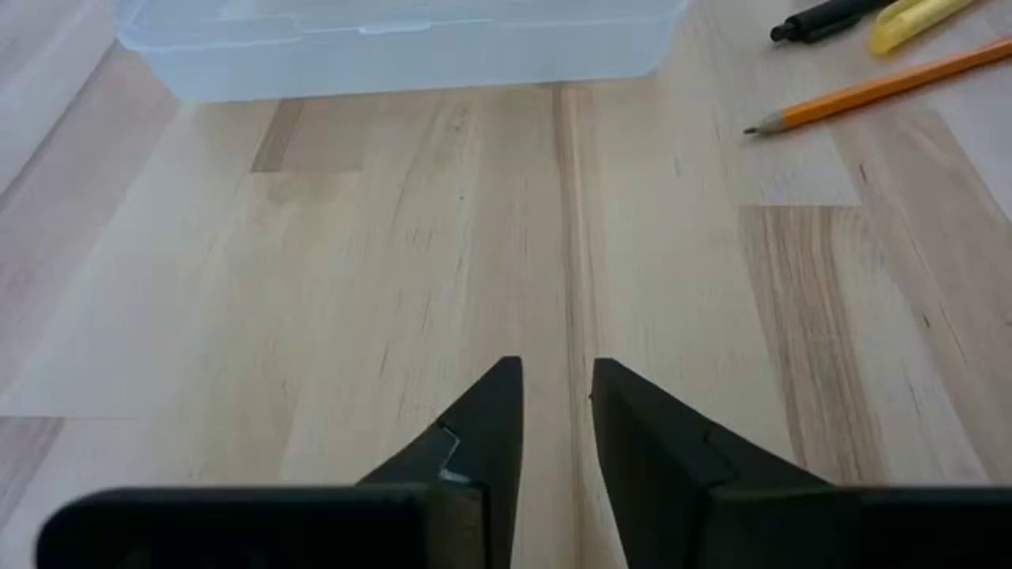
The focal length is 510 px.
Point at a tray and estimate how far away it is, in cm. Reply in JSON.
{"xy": [396, 38], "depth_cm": 20.7}
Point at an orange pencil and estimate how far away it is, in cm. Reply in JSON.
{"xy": [878, 87], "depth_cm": 19.9}
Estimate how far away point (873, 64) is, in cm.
21.5
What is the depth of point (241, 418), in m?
0.144
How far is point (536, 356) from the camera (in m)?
0.151
